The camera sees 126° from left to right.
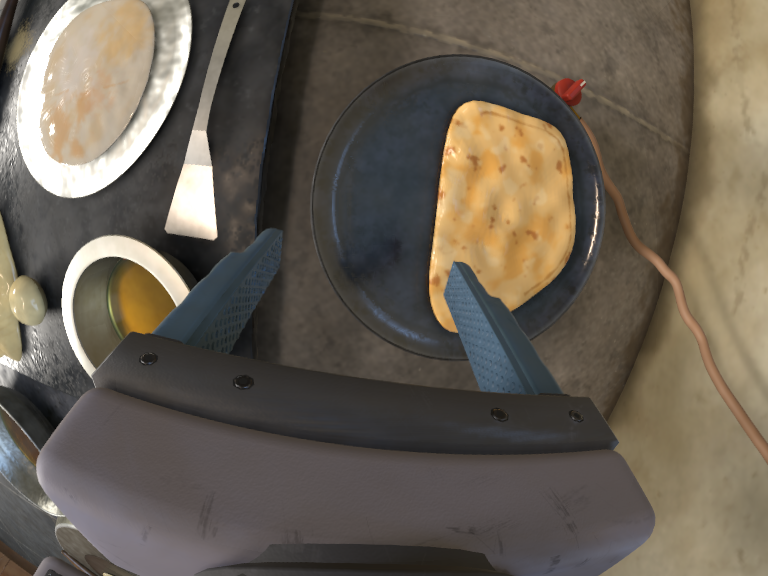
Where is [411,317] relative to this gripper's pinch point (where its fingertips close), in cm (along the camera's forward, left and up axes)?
(10.0, -3.5, -4.1)

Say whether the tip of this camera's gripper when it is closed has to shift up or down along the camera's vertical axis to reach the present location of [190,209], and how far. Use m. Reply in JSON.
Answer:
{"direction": "up", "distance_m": 0.067}

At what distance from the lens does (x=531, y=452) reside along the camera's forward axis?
0.221ft

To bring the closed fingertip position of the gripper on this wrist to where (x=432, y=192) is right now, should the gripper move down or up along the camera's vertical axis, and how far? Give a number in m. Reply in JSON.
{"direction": "up", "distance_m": 0.064}

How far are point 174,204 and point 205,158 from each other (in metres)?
0.060

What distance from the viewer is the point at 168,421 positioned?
2.07 inches

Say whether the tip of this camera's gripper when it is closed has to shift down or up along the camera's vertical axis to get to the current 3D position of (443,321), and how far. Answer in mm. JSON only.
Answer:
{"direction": "down", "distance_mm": 44}

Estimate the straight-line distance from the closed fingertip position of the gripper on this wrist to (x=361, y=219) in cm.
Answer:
8.4

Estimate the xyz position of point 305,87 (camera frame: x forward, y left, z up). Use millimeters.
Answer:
(344, 89, 227)

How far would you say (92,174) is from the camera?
293mm

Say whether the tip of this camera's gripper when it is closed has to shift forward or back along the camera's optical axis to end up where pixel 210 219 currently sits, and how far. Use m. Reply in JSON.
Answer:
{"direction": "forward", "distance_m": 0.116}

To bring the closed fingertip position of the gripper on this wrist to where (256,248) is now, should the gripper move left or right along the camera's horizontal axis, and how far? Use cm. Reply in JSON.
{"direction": "left", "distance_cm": 5.1}

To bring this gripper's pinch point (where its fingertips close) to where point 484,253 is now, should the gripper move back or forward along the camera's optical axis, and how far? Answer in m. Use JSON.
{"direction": "forward", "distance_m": 0.079}

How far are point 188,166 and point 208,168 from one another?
0.024 metres

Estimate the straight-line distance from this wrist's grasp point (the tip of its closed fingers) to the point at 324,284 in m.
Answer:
0.212

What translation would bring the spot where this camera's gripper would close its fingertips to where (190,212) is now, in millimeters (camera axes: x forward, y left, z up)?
(111, 190, 64)

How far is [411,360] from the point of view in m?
0.447

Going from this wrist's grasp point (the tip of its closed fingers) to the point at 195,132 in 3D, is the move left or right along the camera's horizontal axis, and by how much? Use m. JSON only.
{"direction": "left", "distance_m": 0.176}

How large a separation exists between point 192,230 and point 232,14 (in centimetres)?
23.7

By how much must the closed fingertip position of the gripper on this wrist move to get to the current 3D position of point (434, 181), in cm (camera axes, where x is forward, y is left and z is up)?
(6.8, -5.2, 7.3)
